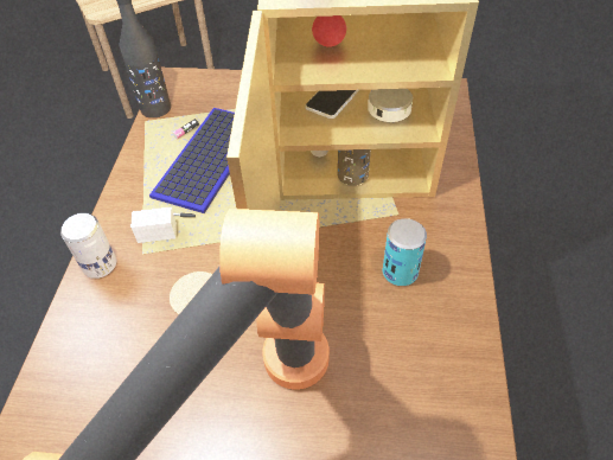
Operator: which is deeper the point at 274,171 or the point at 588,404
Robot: Between the point at 274,171 and the point at 588,404, the greater distance from the camera belongs to the point at 588,404.
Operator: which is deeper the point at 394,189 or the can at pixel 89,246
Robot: Between the point at 394,189 and the can at pixel 89,246, the greater distance from the camera belongs to the point at 394,189.
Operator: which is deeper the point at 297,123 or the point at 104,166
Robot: Between the point at 297,123 and the point at 104,166, the greater distance from the camera belongs to the point at 104,166.
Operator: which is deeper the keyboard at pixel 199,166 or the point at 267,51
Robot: Between the keyboard at pixel 199,166 and the point at 267,51, the greater distance from the camera belongs to the keyboard at pixel 199,166.
